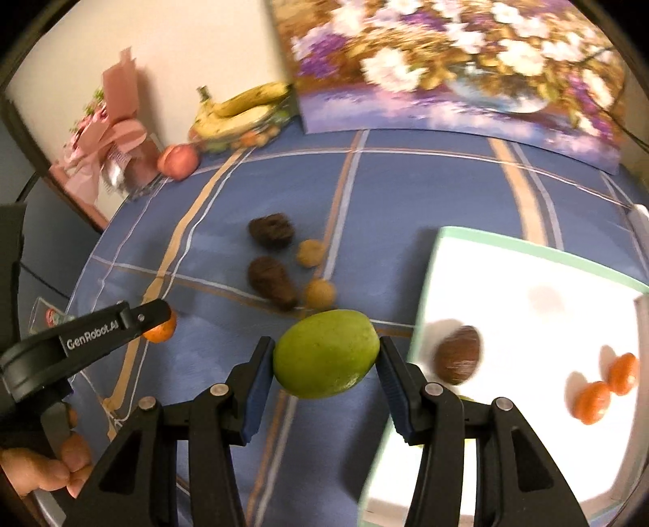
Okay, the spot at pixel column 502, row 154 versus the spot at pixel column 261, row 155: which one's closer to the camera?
the spot at pixel column 502, row 154
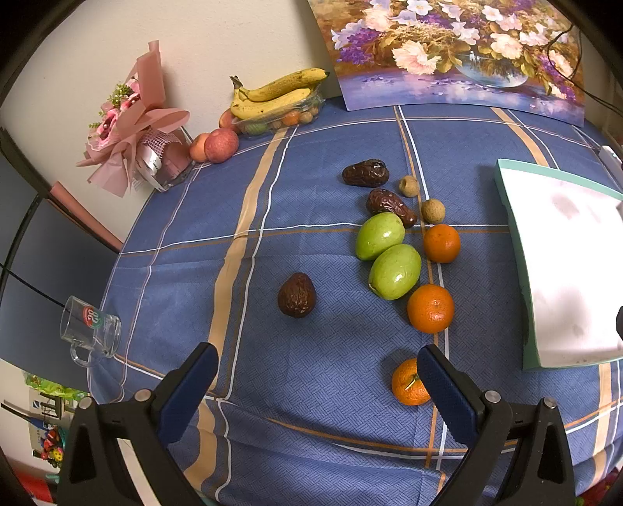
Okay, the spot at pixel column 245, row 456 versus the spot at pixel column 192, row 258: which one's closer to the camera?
the spot at pixel column 245, row 456
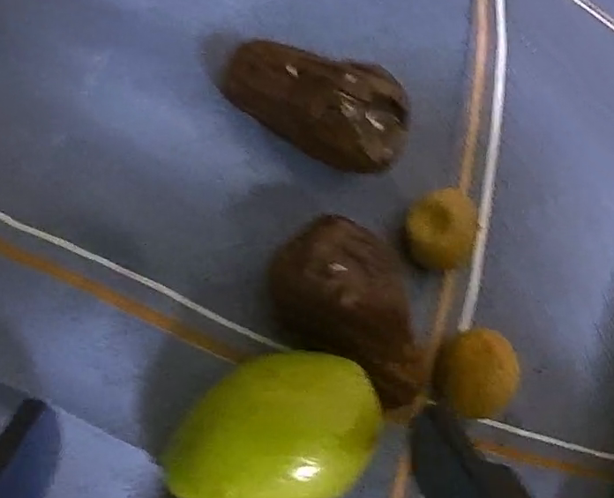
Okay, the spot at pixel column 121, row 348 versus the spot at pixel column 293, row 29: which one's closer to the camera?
the spot at pixel column 121, row 348
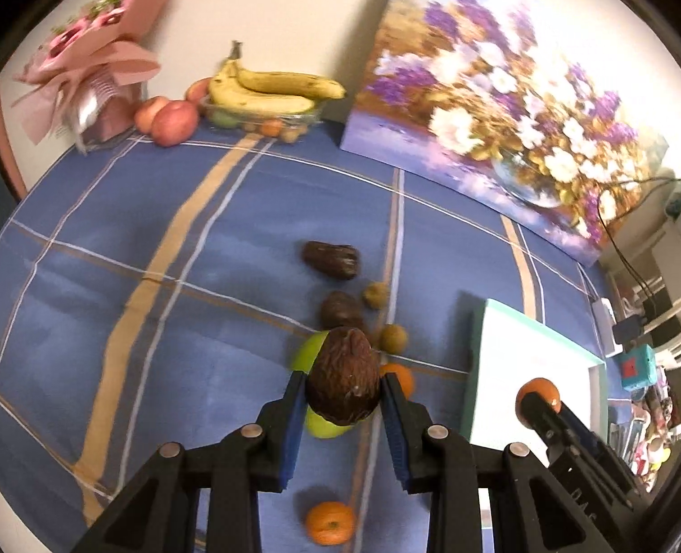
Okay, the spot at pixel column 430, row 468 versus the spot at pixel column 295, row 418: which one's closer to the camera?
the spot at pixel column 430, row 468
